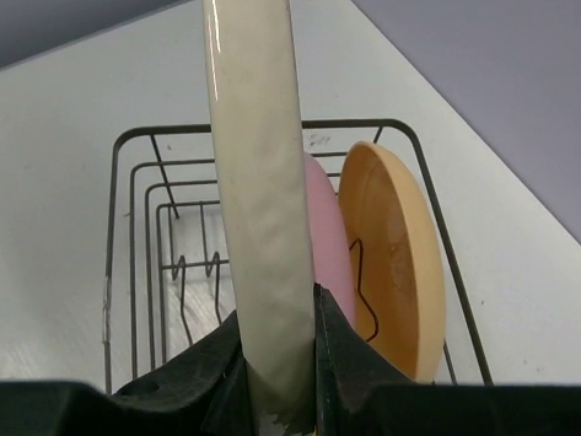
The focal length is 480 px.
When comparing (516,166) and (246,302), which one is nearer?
(246,302)

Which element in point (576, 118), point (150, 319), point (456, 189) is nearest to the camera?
point (150, 319)

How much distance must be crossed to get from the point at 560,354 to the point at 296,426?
455 millimetres

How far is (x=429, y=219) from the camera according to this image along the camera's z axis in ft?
0.920

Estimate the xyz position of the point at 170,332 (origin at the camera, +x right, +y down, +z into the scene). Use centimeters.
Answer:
(-10.7, 10.2, 42.8)

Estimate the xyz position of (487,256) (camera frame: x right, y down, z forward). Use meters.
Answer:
(0.207, 0.040, 0.499)

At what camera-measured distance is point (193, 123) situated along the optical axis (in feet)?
1.736

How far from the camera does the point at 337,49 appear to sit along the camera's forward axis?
0.600m

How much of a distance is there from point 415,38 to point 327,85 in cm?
12.2

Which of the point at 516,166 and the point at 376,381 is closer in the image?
the point at 376,381

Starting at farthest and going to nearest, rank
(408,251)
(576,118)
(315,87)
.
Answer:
(315,87), (576,118), (408,251)

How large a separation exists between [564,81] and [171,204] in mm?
393

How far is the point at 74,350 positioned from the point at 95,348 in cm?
1.7

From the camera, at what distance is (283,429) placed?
4.06 inches

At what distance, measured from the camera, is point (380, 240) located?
0.373m

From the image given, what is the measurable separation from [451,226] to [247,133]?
0.460m

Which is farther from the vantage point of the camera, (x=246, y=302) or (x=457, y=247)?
(x=457, y=247)

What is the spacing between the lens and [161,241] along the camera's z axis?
46.5cm

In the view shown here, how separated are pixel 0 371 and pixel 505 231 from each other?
0.500 m

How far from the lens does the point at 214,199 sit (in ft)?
1.612

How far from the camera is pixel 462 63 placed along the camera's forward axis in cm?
54.1

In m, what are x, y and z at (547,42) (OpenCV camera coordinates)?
(0.241, -0.165, 0.447)

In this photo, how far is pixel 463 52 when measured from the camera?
0.533 m
